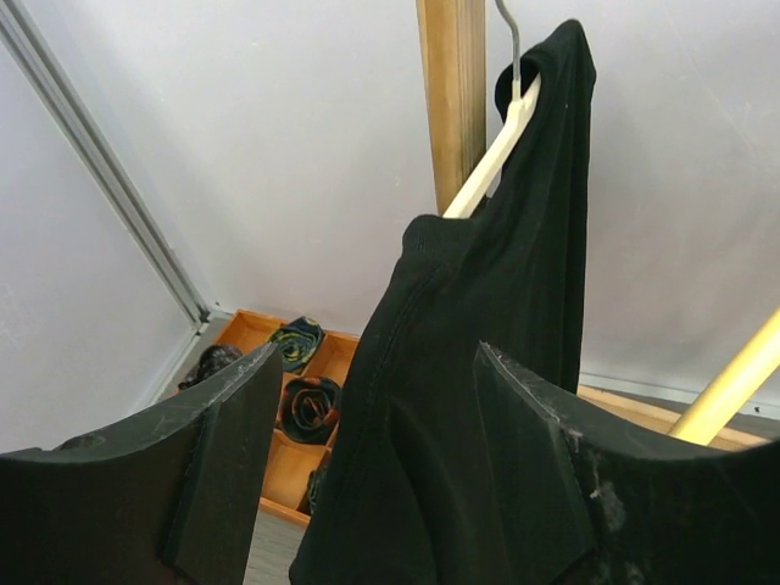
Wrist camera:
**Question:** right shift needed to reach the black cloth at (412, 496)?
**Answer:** Yes.

